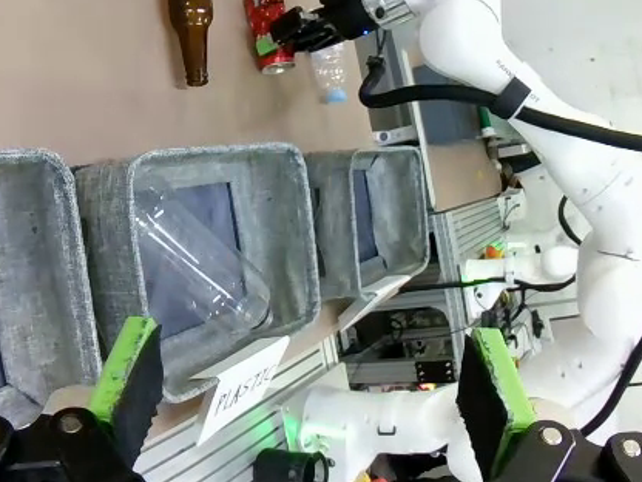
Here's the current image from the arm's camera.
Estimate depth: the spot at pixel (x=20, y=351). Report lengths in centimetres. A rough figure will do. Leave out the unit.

41

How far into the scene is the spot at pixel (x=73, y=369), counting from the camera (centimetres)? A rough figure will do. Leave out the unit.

41

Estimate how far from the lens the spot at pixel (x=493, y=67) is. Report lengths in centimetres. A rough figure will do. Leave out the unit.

59

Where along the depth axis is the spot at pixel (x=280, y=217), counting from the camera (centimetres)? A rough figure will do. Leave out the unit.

70

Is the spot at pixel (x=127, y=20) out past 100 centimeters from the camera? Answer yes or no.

no

